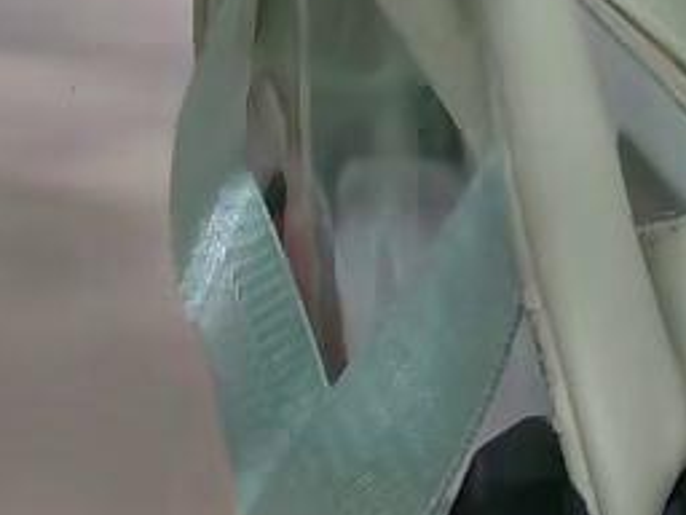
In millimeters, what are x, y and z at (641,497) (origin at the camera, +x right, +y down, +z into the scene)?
(21, 17, 73)

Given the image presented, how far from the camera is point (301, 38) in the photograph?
0.691 feet

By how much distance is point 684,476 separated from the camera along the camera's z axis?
0.08m

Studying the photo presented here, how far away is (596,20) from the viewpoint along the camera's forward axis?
13.7 centimetres

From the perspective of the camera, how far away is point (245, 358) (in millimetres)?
212

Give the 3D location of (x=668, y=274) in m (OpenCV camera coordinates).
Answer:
(0.028, 0.001, 0.090)

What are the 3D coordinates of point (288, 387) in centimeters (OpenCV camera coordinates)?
(-1.0, 2.4, 19.9)

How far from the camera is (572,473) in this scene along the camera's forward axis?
7.6cm

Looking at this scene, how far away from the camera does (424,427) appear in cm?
11.5

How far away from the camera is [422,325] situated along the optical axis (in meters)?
0.12

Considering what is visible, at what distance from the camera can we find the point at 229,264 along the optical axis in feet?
0.73

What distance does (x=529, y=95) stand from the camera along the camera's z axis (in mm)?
102
